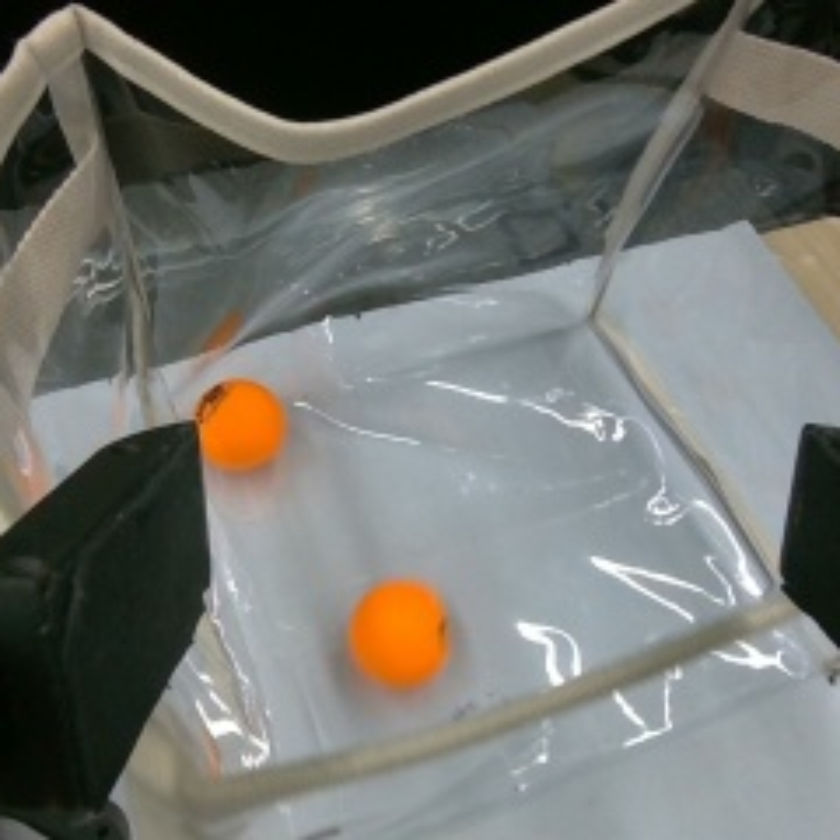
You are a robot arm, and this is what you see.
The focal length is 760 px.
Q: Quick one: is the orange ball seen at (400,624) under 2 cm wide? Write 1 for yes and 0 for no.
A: 0
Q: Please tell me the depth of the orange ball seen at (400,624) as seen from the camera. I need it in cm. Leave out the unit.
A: 28.6
